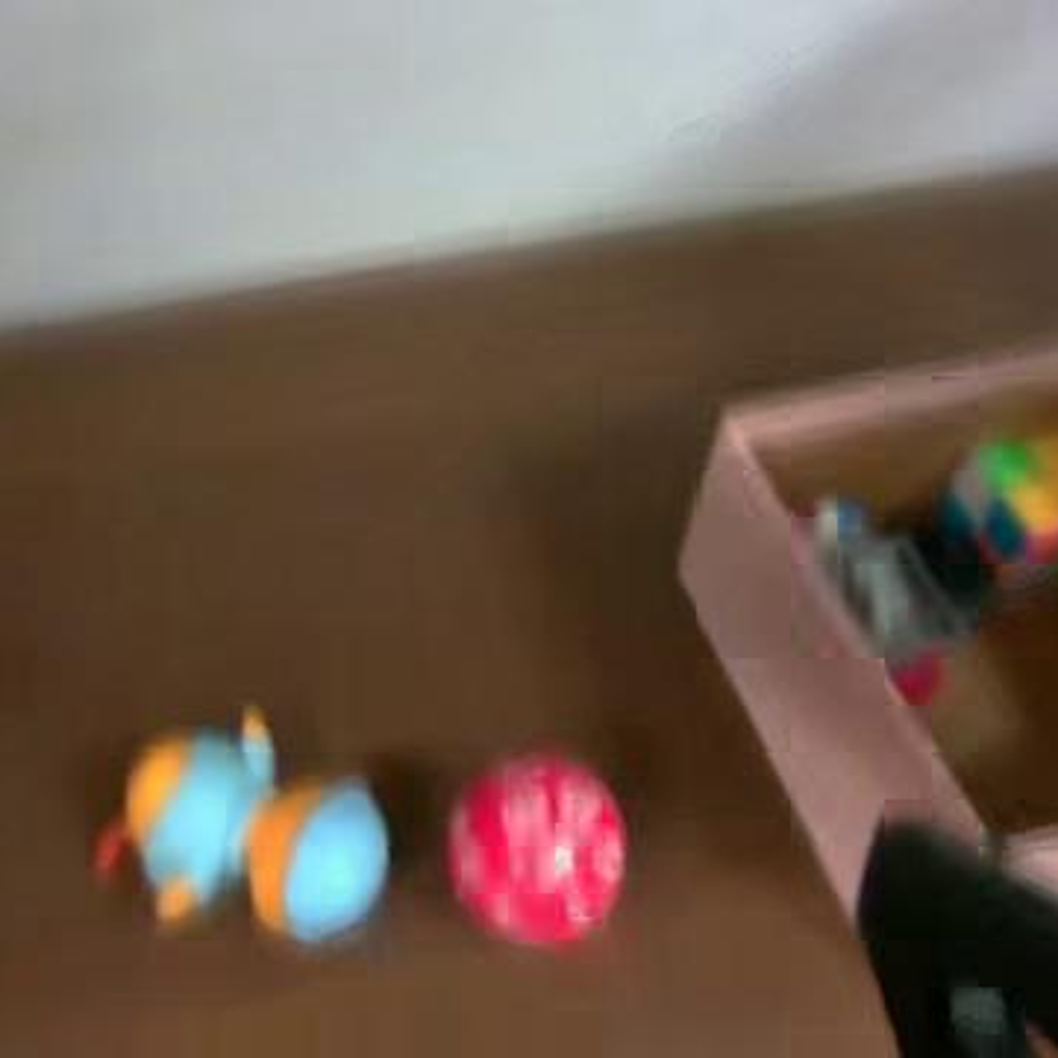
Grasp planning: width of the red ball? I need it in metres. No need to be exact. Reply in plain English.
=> I'd estimate 0.06 m.
